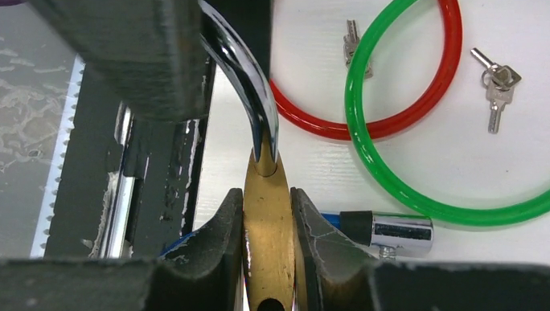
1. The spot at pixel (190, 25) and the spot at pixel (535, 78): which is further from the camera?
the spot at pixel (535, 78)
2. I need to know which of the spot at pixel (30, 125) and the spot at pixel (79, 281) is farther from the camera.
the spot at pixel (30, 125)
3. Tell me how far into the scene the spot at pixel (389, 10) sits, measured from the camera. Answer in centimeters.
26.0 centimetres
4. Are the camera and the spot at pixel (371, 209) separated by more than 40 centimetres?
no
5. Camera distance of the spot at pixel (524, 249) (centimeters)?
23.4 centimetres
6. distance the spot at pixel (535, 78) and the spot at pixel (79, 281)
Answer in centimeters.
31.7 centimetres
